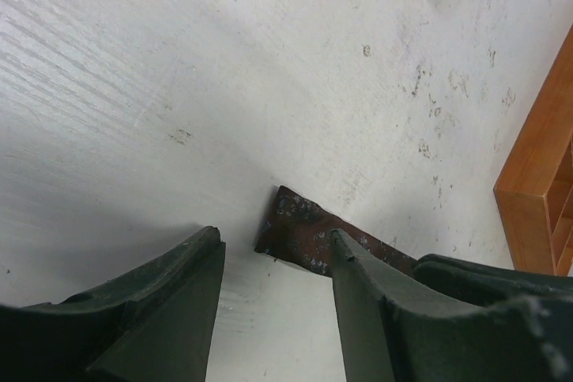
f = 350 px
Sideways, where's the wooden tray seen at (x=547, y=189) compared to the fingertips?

0.270 m right or so.

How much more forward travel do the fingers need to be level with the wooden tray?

Around 0.147 m to go.

